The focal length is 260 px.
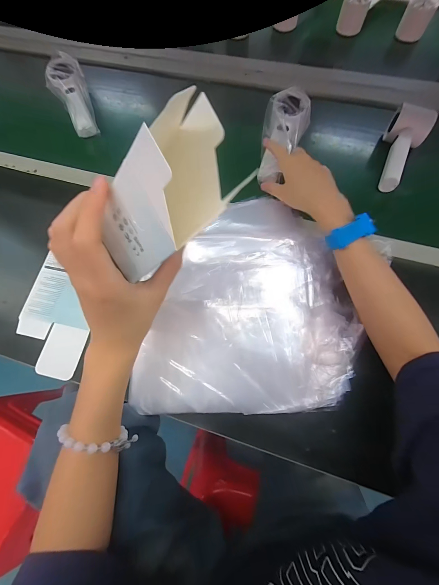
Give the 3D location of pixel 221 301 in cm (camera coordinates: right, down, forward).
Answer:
(0.3, 1.2, 34.6)

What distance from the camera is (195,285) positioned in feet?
1.184

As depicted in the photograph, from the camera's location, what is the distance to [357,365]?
0.345 meters

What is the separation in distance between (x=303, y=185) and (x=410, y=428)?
306 millimetres

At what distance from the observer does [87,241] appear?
164 millimetres

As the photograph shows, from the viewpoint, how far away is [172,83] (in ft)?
2.004

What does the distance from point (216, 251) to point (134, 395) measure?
0.232 metres

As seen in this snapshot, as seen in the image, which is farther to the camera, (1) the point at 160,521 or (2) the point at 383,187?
(2) the point at 383,187

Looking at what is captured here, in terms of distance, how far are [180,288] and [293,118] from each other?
0.339 meters

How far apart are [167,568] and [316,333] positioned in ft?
1.081

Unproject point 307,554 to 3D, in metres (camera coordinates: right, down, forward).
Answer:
(0.098, 0.295, 0.291)

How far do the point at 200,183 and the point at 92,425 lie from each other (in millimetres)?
224

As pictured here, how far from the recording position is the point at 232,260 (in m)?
0.372

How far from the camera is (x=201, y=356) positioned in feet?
1.109

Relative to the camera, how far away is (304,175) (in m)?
0.357

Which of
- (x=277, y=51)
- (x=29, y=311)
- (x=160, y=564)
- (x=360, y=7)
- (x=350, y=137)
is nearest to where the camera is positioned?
(x=160, y=564)

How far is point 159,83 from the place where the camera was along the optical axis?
23.98 inches

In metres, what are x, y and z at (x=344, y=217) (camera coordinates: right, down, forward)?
(0.154, -0.091, 0.317)

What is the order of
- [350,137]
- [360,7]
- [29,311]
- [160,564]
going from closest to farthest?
1. [160,564]
2. [29,311]
3. [350,137]
4. [360,7]

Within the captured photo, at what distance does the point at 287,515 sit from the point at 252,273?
393 millimetres

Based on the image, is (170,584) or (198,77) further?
(198,77)

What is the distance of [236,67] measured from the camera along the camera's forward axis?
0.557 metres

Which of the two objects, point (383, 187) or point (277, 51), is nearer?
point (383, 187)
